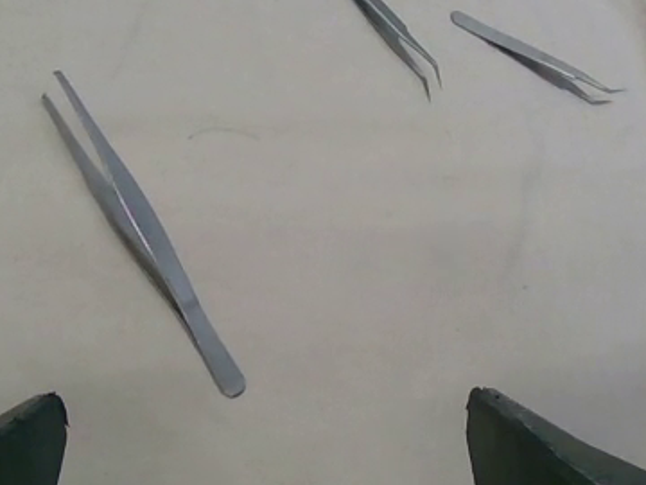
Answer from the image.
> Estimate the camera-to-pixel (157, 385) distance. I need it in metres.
0.242 m
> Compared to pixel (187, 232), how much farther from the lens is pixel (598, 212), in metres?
0.119 m
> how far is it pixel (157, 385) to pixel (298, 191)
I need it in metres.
0.107 m
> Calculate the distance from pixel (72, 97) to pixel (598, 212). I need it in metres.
0.280 m
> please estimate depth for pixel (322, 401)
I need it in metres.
0.269 m
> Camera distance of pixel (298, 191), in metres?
0.305 m
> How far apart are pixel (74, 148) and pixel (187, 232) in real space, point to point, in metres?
0.053 m
